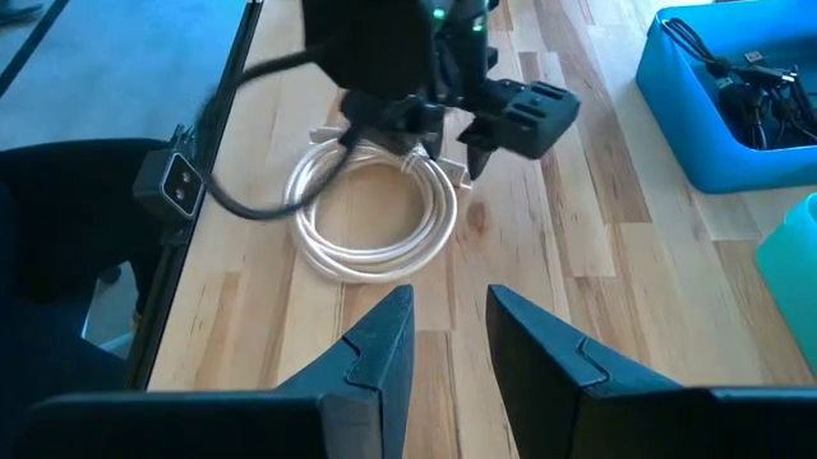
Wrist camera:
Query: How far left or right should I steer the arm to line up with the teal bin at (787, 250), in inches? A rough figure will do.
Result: 10 to the right
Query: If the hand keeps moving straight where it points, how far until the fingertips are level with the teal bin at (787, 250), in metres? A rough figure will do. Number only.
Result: 0.19
